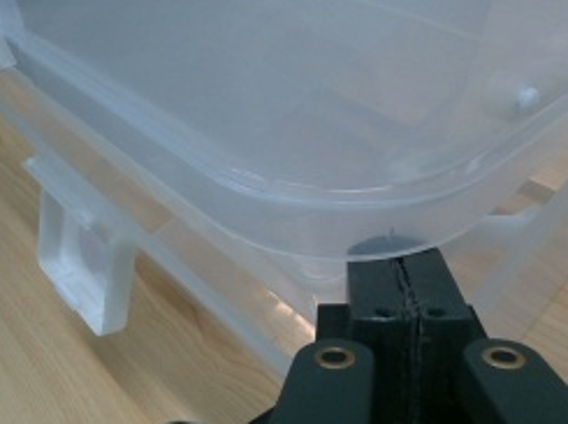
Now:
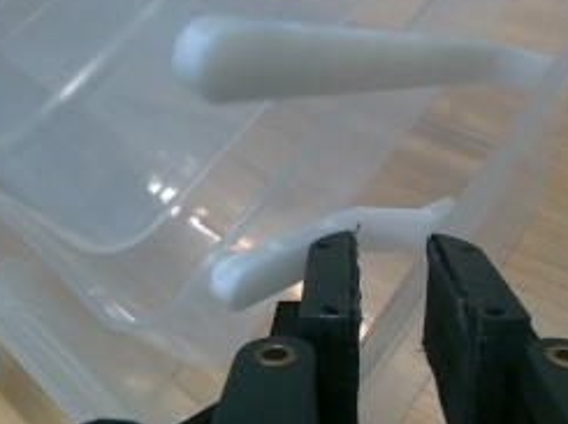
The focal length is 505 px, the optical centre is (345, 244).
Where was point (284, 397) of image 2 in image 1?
on the gripper
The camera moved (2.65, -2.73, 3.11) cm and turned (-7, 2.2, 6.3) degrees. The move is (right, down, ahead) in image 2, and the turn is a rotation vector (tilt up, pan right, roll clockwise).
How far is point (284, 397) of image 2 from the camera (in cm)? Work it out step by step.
In image 1: it moves with the camera, so can't triangulate
Depth: about 6.4 cm
